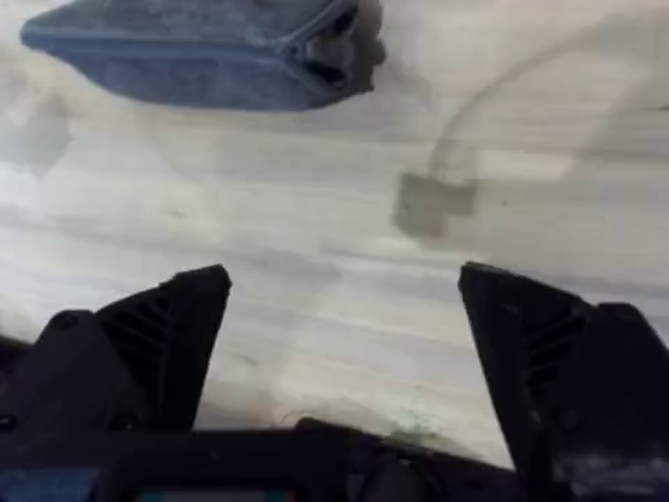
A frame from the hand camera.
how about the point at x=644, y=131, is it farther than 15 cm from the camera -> yep
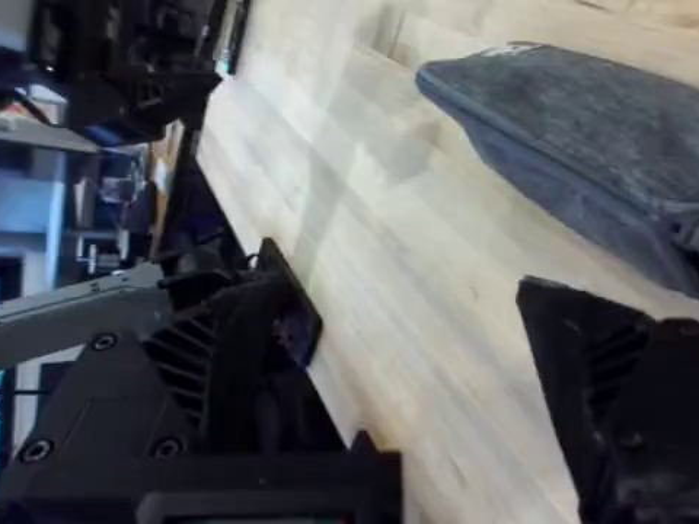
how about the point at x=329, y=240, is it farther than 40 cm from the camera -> yep
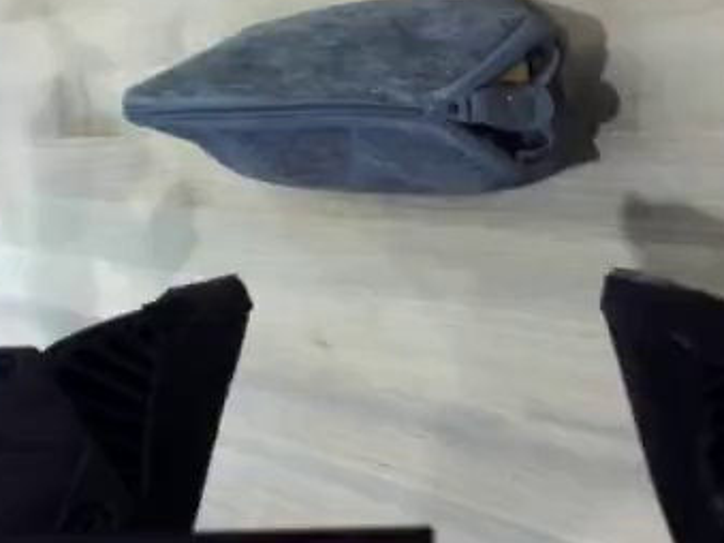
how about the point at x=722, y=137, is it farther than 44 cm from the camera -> nope
